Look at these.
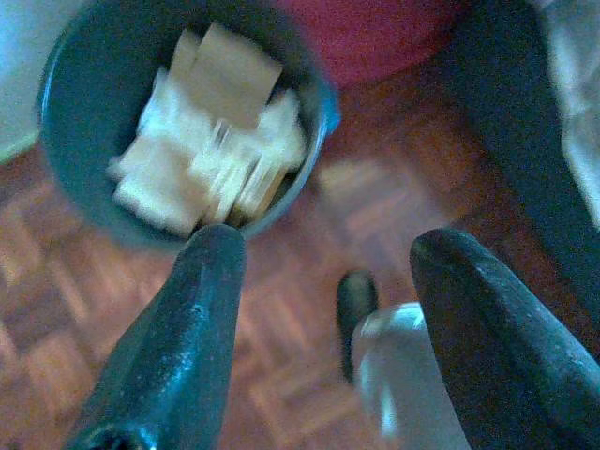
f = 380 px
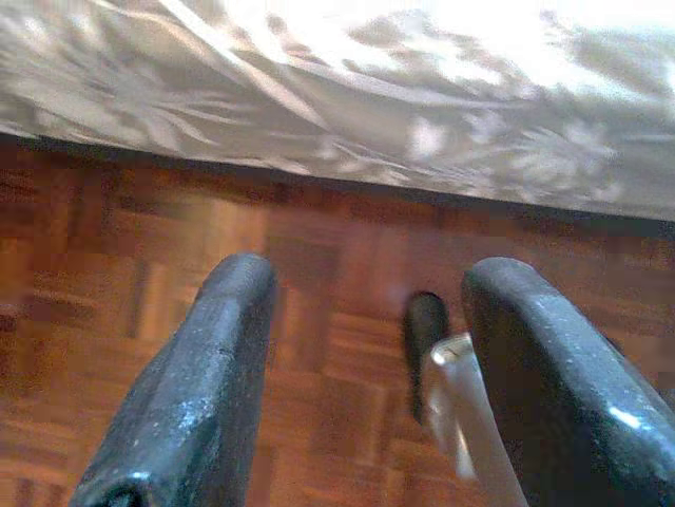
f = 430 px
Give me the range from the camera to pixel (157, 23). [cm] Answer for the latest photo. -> 26.8
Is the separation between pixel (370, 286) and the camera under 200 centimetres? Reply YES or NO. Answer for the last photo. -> YES
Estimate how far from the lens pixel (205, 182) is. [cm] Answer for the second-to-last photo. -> 49.8
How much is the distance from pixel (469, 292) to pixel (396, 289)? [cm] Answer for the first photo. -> 60.0
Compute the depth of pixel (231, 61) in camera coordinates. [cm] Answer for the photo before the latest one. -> 47.2
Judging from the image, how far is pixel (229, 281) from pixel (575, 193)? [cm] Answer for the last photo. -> 41.2
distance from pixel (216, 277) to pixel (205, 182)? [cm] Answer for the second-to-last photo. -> 44.4
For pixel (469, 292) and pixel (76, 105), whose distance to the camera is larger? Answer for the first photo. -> pixel (76, 105)
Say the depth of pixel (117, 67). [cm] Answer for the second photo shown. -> 30.3
